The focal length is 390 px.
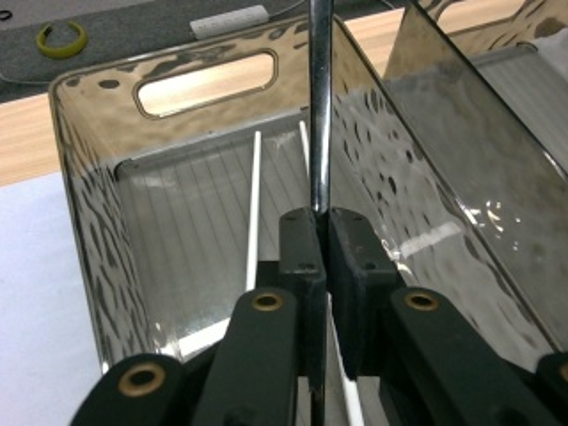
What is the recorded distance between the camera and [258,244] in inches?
9.09

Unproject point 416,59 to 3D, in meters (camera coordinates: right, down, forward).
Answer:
(0.084, -0.097, 0.242)

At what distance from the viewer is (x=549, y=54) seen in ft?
1.032

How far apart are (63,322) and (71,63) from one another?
1.284 metres

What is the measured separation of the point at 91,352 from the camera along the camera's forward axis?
0.667 ft

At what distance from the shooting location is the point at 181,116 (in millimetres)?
247

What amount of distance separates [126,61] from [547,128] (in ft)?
0.953

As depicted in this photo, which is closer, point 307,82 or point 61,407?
point 61,407

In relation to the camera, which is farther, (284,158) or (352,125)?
(284,158)

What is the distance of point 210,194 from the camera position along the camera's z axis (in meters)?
0.246

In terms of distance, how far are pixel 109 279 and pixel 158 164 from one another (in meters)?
0.109

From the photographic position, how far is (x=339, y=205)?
0.245 meters

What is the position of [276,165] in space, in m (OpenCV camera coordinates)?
(-0.005, -0.031, 0.257)

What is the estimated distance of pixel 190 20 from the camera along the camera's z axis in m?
1.347

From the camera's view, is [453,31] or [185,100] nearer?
[185,100]

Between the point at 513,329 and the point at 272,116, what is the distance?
0.638ft

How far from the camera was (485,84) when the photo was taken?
19.7cm

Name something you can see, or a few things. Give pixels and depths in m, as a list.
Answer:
- long metal rod (318, 107): 0.092 m
